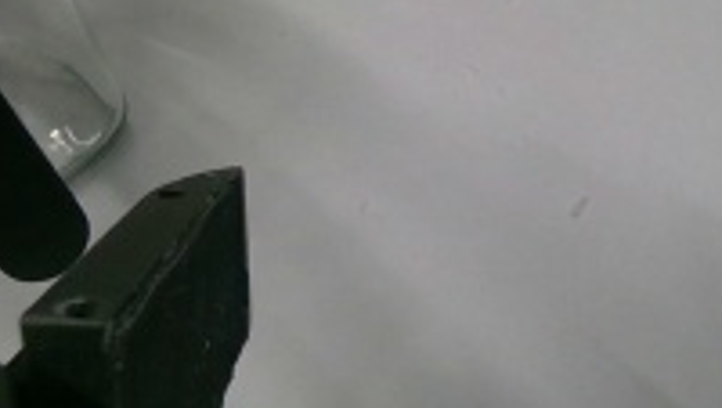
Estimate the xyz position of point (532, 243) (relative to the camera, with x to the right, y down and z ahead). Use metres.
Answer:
(0.031, 0.007, 0.140)

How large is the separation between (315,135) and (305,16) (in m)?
0.042

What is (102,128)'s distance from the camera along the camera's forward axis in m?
0.179

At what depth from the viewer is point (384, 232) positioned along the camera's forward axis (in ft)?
0.488

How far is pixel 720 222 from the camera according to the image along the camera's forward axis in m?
0.133

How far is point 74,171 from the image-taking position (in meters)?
0.175

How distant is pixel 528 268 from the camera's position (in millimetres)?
137

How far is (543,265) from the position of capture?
5.36 inches

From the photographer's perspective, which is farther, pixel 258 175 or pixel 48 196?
pixel 258 175

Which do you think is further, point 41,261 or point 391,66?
point 391,66

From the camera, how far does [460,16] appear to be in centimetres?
18.4

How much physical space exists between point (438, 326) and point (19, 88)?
0.093 m

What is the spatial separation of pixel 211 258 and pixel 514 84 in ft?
0.322

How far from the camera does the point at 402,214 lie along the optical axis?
15.1 cm

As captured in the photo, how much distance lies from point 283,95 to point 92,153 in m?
0.043

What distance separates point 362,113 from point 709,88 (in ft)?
0.238

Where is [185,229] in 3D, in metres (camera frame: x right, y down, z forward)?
(-0.017, 0.002, 0.081)

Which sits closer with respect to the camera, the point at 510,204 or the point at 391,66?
the point at 510,204

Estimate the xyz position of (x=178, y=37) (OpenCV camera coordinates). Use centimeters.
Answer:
(-4.5, -4.2, 20.0)

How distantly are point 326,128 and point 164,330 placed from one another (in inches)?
3.93

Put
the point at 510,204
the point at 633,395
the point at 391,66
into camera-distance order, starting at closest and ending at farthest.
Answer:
the point at 633,395 → the point at 510,204 → the point at 391,66

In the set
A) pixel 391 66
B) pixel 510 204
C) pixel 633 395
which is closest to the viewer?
pixel 633 395

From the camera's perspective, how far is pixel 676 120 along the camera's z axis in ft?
0.491
